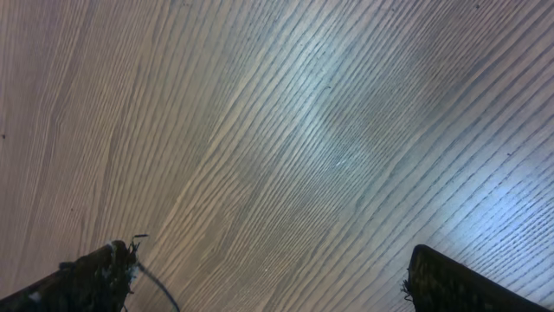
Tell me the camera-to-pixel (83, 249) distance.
44.6 cm
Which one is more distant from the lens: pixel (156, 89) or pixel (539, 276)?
Pixel (156, 89)
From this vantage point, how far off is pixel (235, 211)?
33.3 cm
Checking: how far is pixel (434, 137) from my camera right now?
24.5 cm
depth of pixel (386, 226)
28.0 cm
